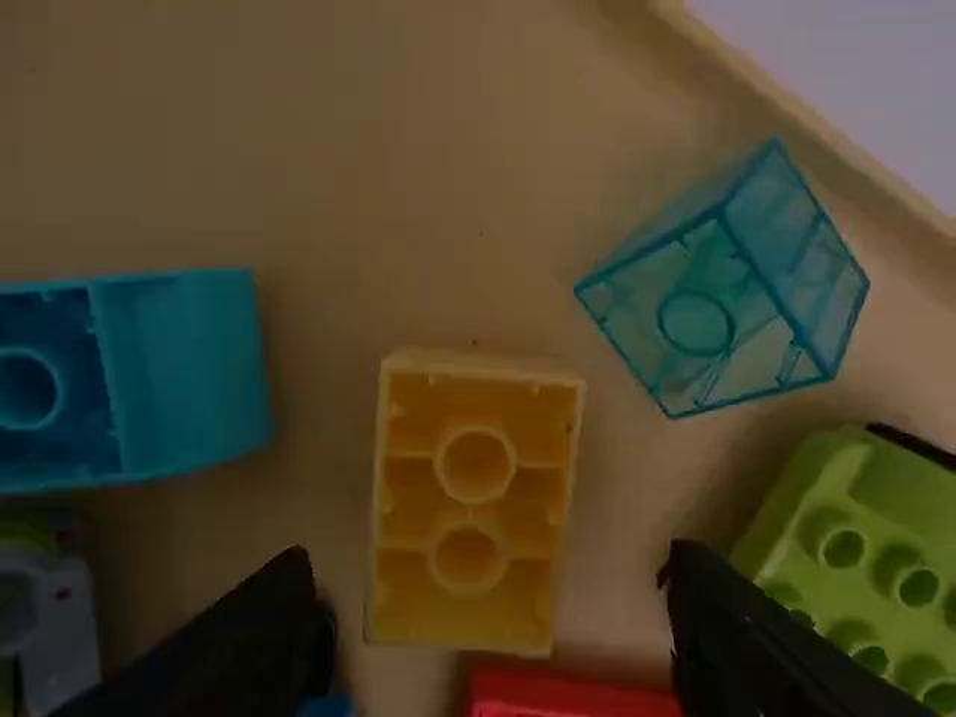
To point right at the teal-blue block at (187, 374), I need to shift 5 cm to the left and 3 cm up.
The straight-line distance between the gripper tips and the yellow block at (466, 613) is 1 cm.
